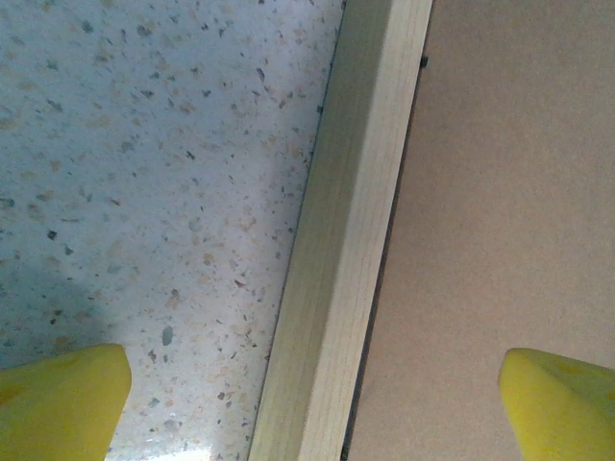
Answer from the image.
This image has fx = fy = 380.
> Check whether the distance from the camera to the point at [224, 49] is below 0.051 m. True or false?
False.
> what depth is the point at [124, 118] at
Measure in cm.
Approximately 9.6 cm.
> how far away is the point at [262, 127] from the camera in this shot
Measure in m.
Approximately 0.120 m.
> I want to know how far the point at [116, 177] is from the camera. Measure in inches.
Approximately 3.8 in.
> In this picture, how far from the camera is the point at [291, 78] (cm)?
Approximately 12.5 cm.
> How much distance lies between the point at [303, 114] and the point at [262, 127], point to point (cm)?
Approximately 1.7 cm.
